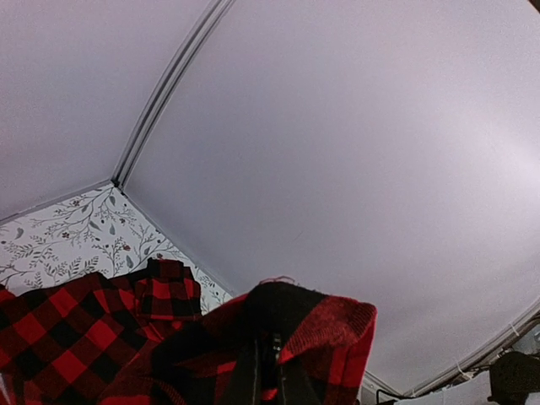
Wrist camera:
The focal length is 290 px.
Can you tell me whether the spot at (239, 287) or the spot at (160, 334) is closer to the camera?
spot at (160, 334)
i need the depth for the spot at (388, 260)
(Unit: inches) Just the number.
21.8
Next: the spot at (159, 249) or the spot at (85, 392), which is closer to the camera?
spot at (85, 392)
What is the distance between the camera and the spot at (261, 86)? (Unit: inches) Just the number.
20.8
Straight-line distance, the spot at (156, 54) to the spot at (159, 249)? (Unit: inches) Just the number.
15.8
I want to know how far the spot at (156, 54) is from the camera. (Unit: inches) Just the number.
18.9
How far is the spot at (160, 334) to the spot at (261, 86)? (Unit: inches) Just the number.
19.2
